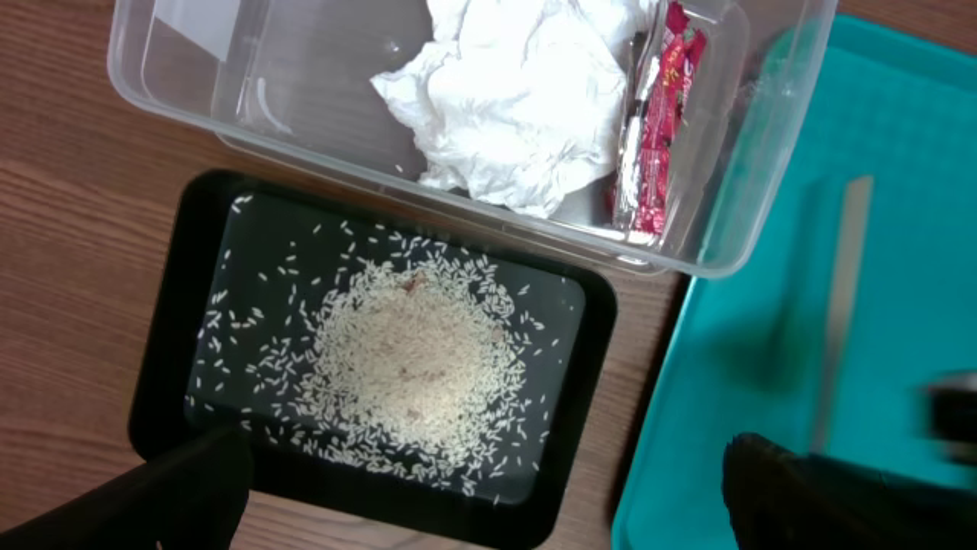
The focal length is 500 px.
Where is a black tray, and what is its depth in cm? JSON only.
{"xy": [261, 229], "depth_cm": 32.9}
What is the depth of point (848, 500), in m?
0.066
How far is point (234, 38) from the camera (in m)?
0.299
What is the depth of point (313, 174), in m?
0.330
